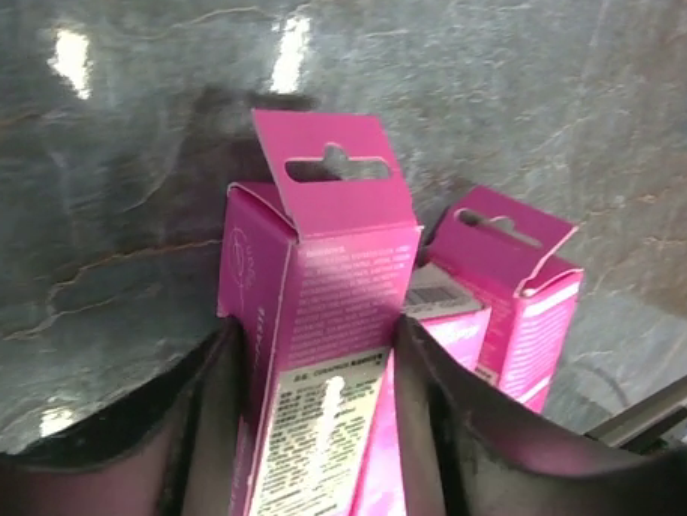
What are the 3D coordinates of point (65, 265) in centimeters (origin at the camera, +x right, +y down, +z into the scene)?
(-5.6, 0.2, 11.7)

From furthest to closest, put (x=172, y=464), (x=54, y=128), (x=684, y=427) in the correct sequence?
(x=684, y=427) > (x=54, y=128) > (x=172, y=464)

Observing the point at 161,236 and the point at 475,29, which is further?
the point at 475,29

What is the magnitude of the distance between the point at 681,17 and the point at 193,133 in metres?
0.219

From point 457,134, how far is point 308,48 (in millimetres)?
64

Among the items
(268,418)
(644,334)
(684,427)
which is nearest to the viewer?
(268,418)

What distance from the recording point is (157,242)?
0.423 ft

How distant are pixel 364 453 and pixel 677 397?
0.466 m

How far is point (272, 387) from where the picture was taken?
0.124 metres

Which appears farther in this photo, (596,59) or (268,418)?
(596,59)

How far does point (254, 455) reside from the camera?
0.131 m

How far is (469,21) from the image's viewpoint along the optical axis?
0.537ft

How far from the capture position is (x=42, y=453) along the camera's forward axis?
6.8cm

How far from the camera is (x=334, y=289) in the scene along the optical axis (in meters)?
0.121

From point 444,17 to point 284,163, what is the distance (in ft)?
0.236

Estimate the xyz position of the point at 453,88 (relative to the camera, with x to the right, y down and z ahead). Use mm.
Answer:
(31, -49, 171)

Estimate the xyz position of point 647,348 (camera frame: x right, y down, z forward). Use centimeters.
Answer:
(20.6, 6.1, 40.5)

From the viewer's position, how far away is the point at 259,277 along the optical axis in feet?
0.398

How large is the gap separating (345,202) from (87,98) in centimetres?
5.3

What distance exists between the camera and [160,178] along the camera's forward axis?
0.123 m

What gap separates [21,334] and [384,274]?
76 millimetres

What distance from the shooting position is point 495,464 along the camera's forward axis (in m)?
0.062

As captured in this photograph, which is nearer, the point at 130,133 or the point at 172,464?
the point at 172,464
